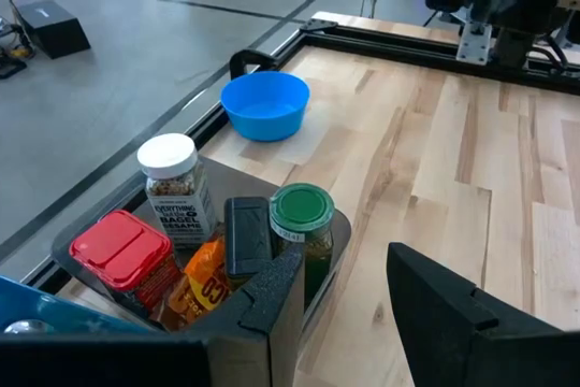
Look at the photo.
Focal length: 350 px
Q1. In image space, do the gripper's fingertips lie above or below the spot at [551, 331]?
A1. Above

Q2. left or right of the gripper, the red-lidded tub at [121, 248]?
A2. Left

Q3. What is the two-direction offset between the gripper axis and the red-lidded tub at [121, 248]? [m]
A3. 0.147 meters left / 0.063 meters down

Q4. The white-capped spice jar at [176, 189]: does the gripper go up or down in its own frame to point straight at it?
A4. Down

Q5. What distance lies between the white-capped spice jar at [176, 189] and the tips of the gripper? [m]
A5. About 0.216 meters

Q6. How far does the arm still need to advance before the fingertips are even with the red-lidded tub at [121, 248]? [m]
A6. About 0.121 meters

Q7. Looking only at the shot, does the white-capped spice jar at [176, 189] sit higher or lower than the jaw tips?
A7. Higher

